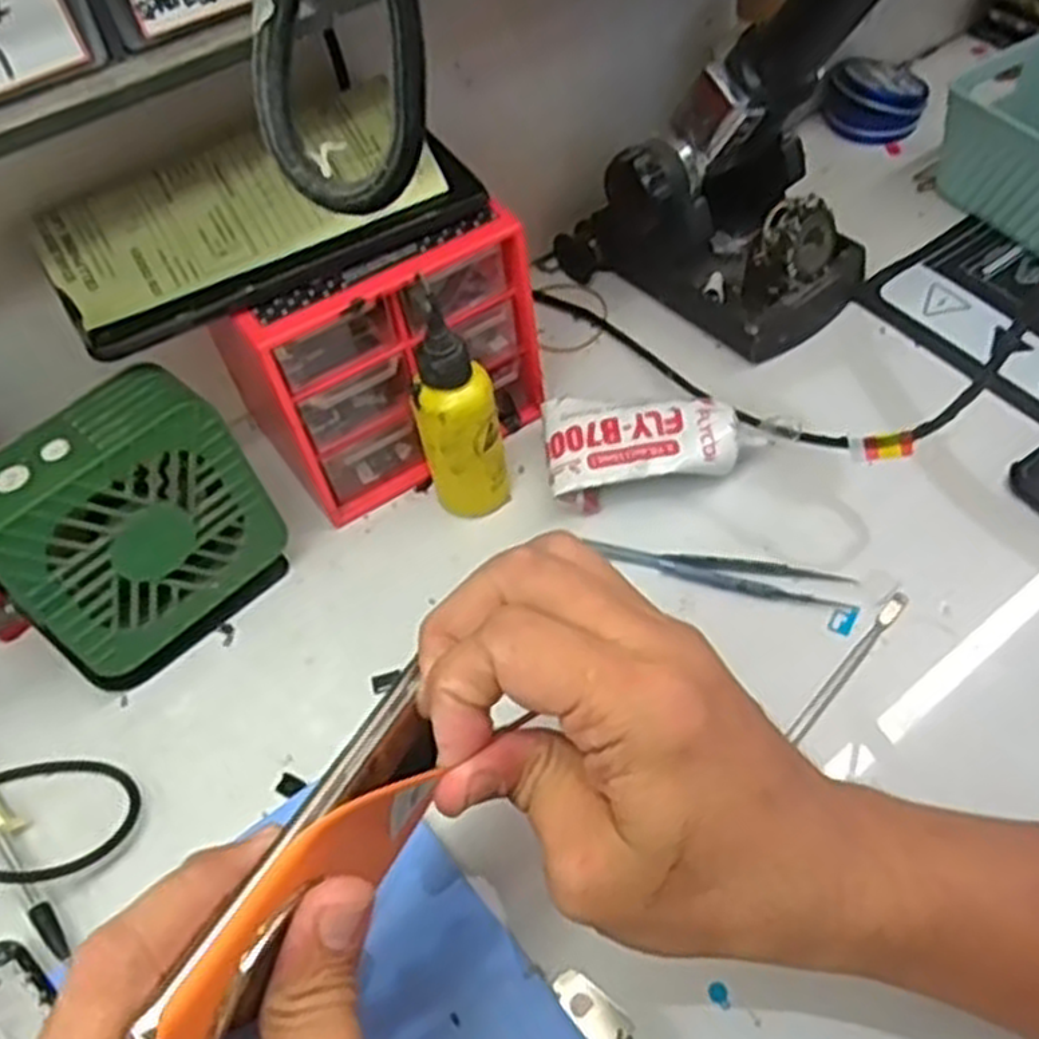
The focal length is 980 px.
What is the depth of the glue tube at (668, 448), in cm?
48.2
